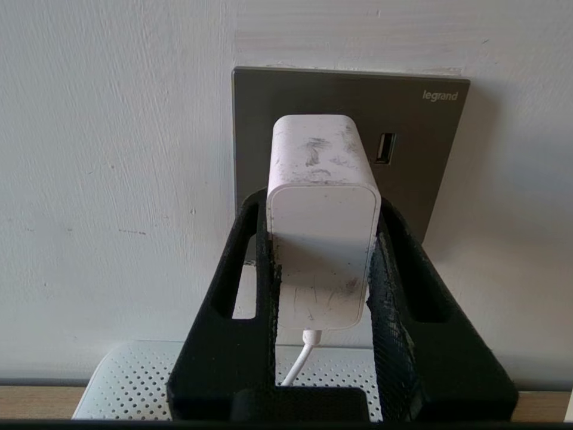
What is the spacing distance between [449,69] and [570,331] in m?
0.18

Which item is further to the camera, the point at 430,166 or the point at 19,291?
the point at 19,291

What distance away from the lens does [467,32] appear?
151mm

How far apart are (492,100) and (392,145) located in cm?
4.7

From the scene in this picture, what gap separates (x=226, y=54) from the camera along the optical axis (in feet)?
0.50

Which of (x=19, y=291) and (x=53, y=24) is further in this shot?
(x=19, y=291)

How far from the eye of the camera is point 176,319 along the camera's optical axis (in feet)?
0.72

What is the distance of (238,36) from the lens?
0.15m

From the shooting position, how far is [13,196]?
0.18m

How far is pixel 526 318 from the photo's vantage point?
0.22 m

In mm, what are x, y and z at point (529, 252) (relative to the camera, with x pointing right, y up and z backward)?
(125, -20, -201)

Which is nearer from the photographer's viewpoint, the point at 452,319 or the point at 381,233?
the point at 452,319

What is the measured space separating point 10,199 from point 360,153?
161mm

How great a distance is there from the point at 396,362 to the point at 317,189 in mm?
45

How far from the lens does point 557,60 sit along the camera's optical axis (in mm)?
157

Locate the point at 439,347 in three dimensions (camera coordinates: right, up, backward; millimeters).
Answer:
(29, -25, -74)

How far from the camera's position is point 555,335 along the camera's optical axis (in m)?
0.23

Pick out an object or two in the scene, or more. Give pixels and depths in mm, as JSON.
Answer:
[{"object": "white adapter", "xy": [322, 239], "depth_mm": 109}, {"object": "dark grey wall socket", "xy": [427, 137], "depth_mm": 159}, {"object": "white router", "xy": [140, 383], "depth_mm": 206}]
